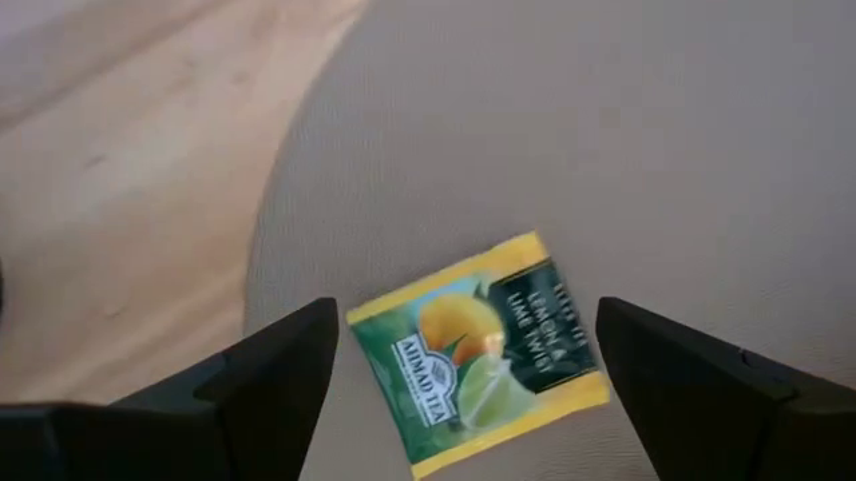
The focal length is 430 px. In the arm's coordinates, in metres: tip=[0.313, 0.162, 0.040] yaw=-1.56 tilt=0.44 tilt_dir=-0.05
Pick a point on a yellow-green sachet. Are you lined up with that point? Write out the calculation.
Yellow-green sachet: at (475, 353)
Spot straight below the gripper: (457, 309)
Offset right in the image ≈ 0.007 m
Offset up in the image ≈ -0.016 m
Image right, in the arm's axes = (cos(yaw), sin(yaw)) = (cos(-1.56), sin(-1.56)) = (0.011, -1.000)
Image up, in the arm's axes = (-sin(yaw), cos(yaw)) = (1.000, 0.011)
Move = offset right · image right + offset up · image up = 0.007 · (0.011, -1.000) + (-0.016) · (1.000, 0.011) = (-0.016, -0.007) m
Goal = tip + move = (0.313, 0.162) + (-0.016, -0.007) = (0.297, 0.155) m
Distance to move = √((-0.016)² + (-0.007)²) = 0.017 m
Lined up (within 0.02 m)? 0.017 < 0.02, so yes
